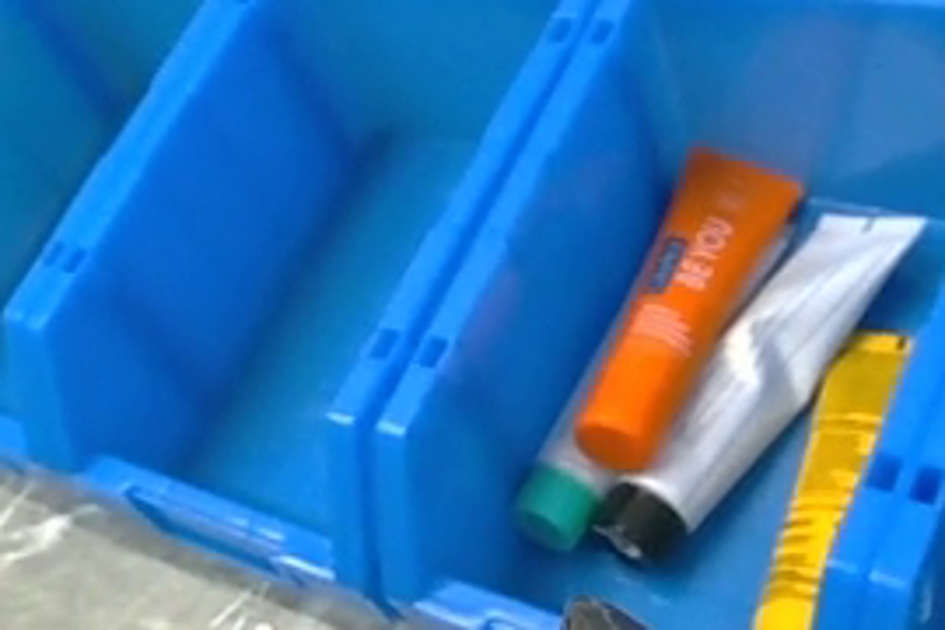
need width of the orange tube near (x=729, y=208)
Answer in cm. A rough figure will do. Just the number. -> 3
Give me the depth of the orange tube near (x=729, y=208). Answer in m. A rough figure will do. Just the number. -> 0.52
